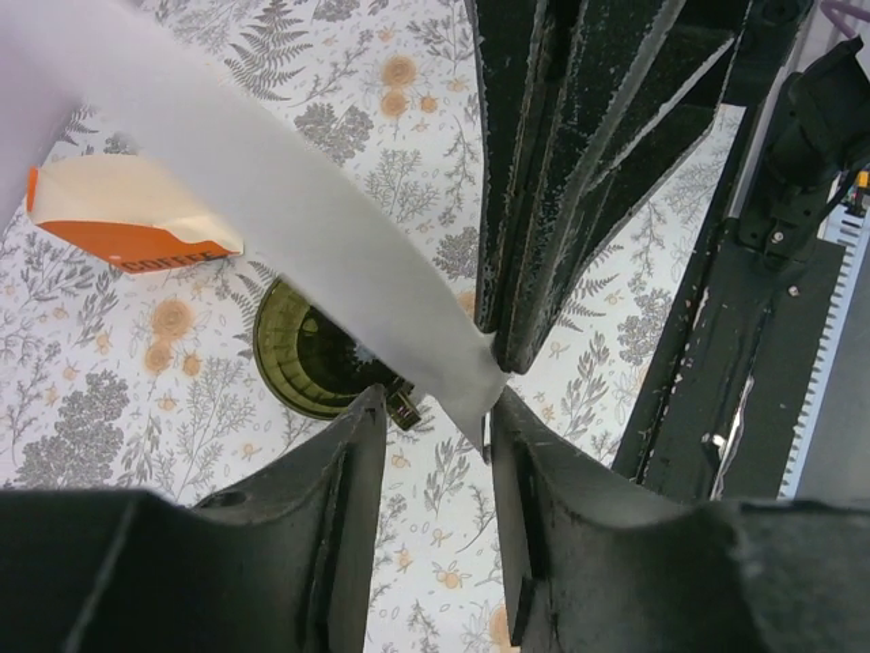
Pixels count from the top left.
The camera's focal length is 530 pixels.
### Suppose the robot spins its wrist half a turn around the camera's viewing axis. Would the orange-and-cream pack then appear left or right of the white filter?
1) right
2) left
1

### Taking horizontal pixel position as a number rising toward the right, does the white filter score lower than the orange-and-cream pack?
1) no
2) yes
1

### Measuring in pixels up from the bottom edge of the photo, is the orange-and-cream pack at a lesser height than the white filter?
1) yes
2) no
2

